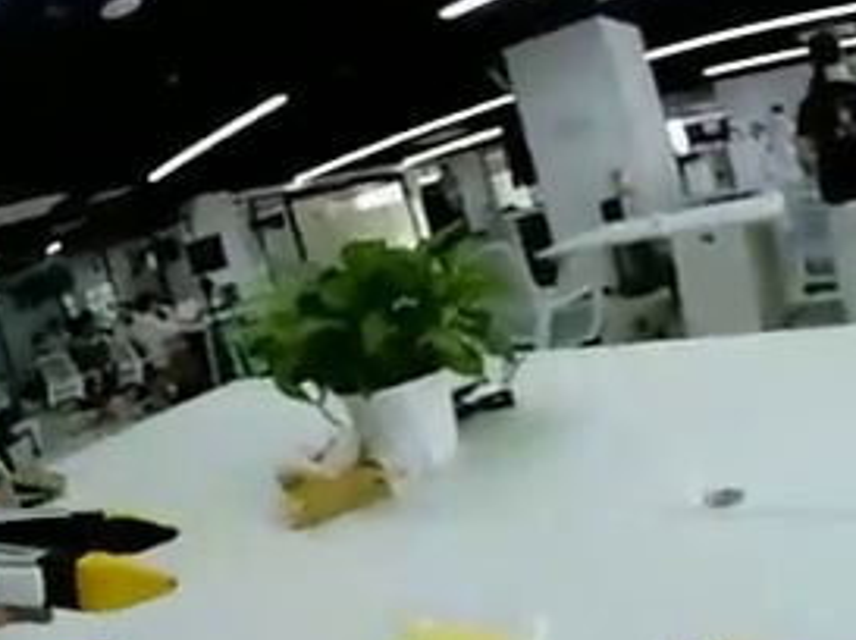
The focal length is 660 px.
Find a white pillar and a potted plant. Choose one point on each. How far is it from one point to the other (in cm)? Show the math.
White pillar: at (591, 114), depth ≈ 532.6 cm
Potted plant: at (377, 334), depth ≈ 78.9 cm
Gap in the image plane ≈ 271.0 cm
Depth gap = 532.6 − 78.9 = 453.7 cm
Total distance = √(gap in the image plane² + depth gap²) = √(271.0² + 453.7²) = 528.5 cm
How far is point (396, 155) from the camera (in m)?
5.635
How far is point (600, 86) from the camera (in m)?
5.235
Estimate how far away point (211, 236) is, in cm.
580.7
